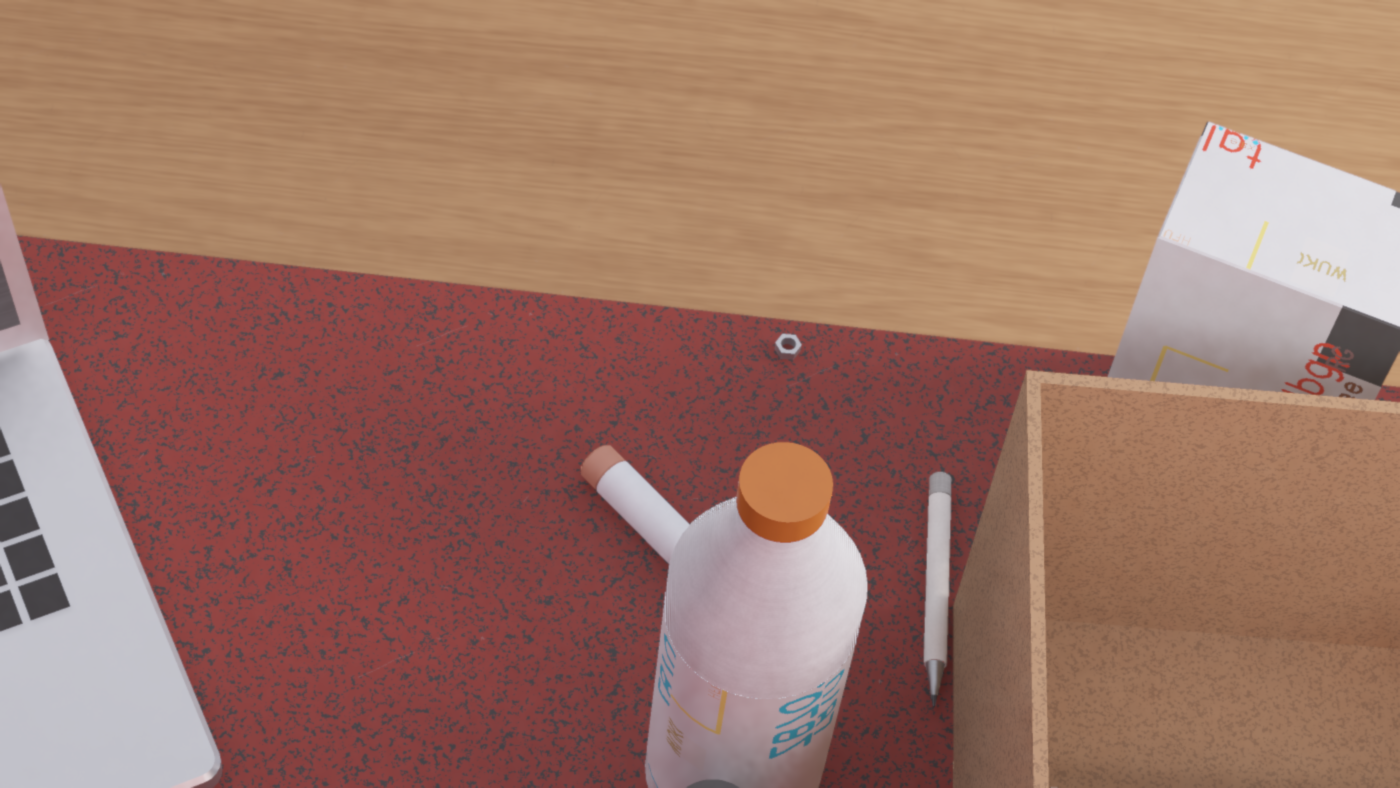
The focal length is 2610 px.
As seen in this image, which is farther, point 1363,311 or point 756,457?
point 1363,311

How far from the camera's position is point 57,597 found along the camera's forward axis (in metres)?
1.01

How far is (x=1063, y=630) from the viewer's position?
1049mm

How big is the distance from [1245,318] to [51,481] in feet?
1.55

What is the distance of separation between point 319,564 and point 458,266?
118.0 cm

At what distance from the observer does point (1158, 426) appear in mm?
930

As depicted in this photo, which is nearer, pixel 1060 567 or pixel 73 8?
pixel 1060 567

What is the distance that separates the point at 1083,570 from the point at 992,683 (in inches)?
4.05

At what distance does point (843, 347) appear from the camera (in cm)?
112.2

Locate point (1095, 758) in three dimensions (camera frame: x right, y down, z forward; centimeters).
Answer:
(15.5, 14.2, 101.8)

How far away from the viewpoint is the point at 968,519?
1078 mm

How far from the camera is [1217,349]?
100.1 centimetres

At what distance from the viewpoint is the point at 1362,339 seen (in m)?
0.96

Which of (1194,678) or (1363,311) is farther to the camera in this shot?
(1194,678)

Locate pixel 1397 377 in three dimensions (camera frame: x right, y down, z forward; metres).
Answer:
(0.593, -0.014, 2.215)

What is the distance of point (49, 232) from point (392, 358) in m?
1.18

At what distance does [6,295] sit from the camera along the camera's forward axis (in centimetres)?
106.6
